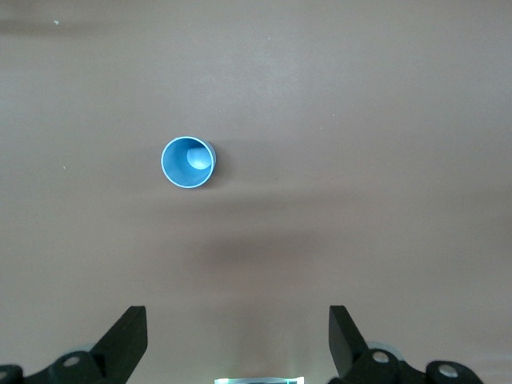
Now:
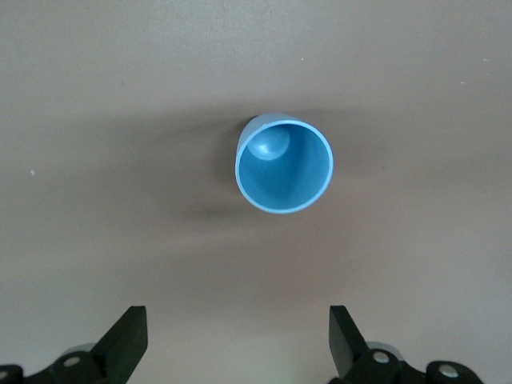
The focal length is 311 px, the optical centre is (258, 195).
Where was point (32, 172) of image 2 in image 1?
[64, 167]
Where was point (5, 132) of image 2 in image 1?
[54, 143]
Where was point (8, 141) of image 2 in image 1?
[55, 148]
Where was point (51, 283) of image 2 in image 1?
[62, 241]
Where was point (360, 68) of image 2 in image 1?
[253, 117]
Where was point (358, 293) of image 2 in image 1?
[268, 273]
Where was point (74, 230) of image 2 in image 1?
[81, 206]
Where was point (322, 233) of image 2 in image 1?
[238, 222]
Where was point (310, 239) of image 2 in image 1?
[230, 226]
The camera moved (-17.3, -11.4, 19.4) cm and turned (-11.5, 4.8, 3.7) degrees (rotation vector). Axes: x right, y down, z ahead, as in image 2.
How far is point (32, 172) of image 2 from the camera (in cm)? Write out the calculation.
In image 1: (64, 167)
Lens distortion: small
Without the rotation = (64, 167) rotated by (11.5, -4.8, -3.7) degrees = (14, 113)
Parallax in y = 113 - 172 = -59 px
Pixels from centre = 113 - 195 = -82 px
Depth = (focal length * move down - pixels from centre * move ahead) / parallax = (311 * (-11.4) - (-82) * 19.4) / (-59) = (-3545.4 - (-1590.8)) / (-59) = -1954.6 / (-59) = 33.1 cm
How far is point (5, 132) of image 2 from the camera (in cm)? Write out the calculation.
In image 1: (54, 143)
Lens distortion: small
Without the rotation = (54, 143) rotated by (11.5, -4.8, -3.7) degrees = (-4, 86)
Parallax in y = 86 - 132 = -46 px
Pixels from centre = 86 - 195 = -109 px
Depth = (focal length * move down - pixels from centre * move ahead) / parallax = (311 * (-11.4) - (-109) * 19.4) / (-46) = (-3545.4 - (-2114.6)) / (-46) = -1430.8 / (-46) = 31.1 cm
